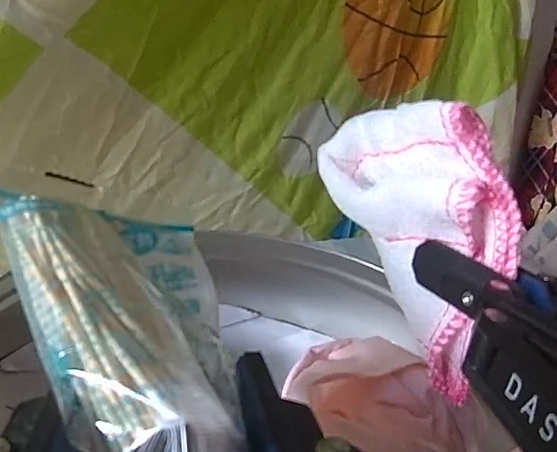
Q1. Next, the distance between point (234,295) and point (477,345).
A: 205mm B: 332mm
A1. A

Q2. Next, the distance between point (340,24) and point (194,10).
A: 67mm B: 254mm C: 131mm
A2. C

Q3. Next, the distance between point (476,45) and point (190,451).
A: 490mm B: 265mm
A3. A

